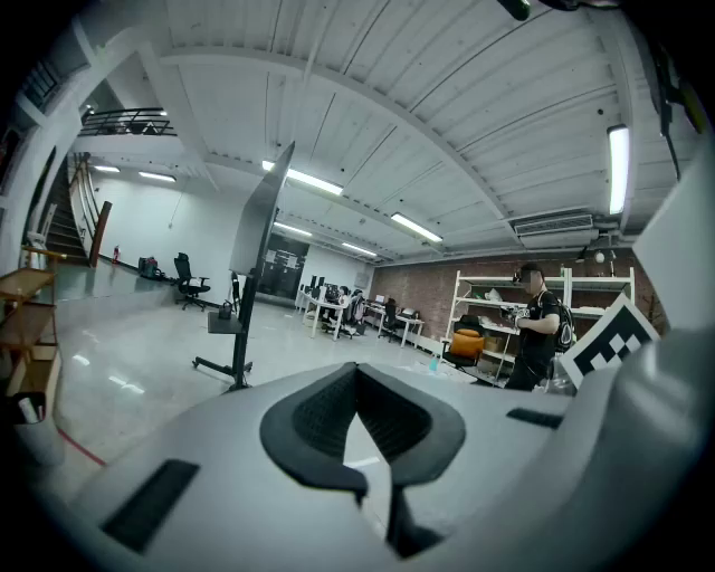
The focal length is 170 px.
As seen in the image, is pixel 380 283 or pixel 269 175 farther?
pixel 380 283

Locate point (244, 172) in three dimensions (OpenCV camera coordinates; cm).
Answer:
(-212.3, -212.8, 252.7)

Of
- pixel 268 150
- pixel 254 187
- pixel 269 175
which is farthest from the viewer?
pixel 254 187

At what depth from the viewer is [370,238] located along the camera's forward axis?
5183 millimetres

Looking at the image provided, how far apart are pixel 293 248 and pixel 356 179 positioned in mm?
3684

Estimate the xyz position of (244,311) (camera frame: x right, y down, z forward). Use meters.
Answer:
(-0.829, 0.204, 1.118)

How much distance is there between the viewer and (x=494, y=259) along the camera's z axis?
10.385ft

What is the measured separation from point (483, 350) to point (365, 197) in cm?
351.6

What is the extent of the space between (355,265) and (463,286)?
12.226 feet

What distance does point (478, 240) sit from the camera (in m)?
3.30

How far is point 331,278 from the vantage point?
5.91 m

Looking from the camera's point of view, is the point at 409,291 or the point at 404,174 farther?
the point at 409,291

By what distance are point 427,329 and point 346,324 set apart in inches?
88.14

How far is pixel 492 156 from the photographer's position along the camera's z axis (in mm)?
1319

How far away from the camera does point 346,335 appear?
4222 millimetres

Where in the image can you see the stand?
(239, 334)

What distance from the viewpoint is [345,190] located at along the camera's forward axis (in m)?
2.88

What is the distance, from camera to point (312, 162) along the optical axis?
88.66 inches
